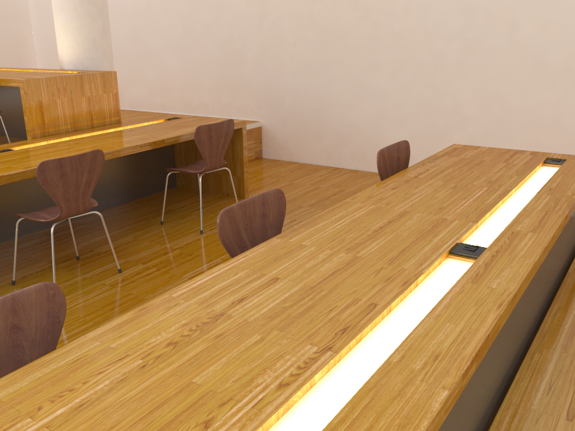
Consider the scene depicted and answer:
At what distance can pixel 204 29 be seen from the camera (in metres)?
5.87

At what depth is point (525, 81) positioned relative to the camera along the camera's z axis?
4353 millimetres

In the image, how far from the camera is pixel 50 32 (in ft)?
23.8

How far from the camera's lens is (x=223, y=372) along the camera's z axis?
1.15 meters

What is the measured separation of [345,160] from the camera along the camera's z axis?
538 centimetres

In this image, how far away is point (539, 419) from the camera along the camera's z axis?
149cm

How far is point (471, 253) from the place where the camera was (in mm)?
1748

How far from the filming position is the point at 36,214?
9.57 feet

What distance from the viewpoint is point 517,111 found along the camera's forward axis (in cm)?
444

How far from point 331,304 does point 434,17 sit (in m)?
3.78

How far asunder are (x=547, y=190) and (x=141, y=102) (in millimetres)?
5235

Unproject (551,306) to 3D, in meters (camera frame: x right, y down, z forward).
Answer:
(0.94, 0.32, 2.08)

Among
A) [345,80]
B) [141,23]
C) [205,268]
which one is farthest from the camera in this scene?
[141,23]

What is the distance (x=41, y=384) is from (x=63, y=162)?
180 centimetres

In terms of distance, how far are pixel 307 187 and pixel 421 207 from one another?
261cm

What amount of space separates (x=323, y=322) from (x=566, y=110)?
12.0 feet

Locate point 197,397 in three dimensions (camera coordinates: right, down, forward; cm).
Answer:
(-17, 34, 107)

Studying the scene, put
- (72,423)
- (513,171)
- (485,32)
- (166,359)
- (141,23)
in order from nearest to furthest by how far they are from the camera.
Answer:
(72,423) < (166,359) < (513,171) < (485,32) < (141,23)

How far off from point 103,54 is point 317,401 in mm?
4156

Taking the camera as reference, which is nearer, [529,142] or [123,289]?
[123,289]

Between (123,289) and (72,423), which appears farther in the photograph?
(123,289)

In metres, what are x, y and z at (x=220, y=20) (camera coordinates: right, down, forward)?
(-0.67, -1.95, 5.74)

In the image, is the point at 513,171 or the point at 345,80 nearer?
the point at 513,171
